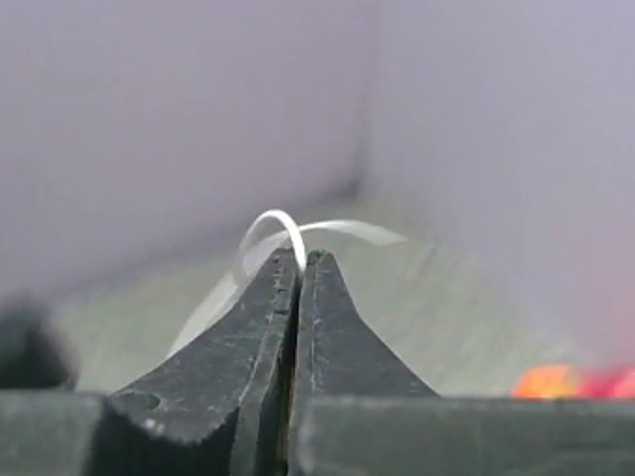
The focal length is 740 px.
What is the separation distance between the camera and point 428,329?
2.890 feet

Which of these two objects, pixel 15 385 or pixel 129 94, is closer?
pixel 15 385

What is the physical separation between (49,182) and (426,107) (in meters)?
0.450

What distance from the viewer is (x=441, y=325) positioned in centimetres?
88.5

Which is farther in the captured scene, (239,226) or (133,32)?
(239,226)

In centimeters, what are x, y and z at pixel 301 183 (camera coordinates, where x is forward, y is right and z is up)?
(101.5, -2.2, 7.6)

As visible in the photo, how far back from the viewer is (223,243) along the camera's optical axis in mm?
987

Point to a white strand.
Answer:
[286,230]

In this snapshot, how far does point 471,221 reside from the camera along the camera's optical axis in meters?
0.918

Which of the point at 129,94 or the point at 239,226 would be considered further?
the point at 239,226

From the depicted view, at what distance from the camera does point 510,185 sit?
2.728ft

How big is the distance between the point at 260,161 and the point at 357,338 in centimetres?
85.6

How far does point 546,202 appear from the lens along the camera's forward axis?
795 millimetres

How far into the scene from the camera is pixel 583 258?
78.0cm

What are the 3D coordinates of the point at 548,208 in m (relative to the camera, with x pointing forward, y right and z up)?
(0.795, 0.251, 0.033)

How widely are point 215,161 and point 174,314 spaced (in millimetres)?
190

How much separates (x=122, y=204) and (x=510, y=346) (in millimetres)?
483

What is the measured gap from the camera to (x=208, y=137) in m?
0.872
